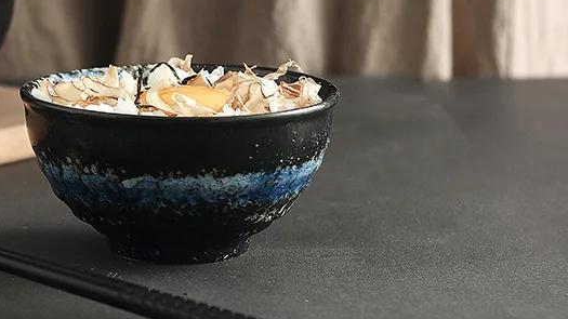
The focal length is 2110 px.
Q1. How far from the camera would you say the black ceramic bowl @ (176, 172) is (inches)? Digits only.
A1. 31.4

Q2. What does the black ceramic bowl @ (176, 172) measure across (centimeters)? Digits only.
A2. 10.4

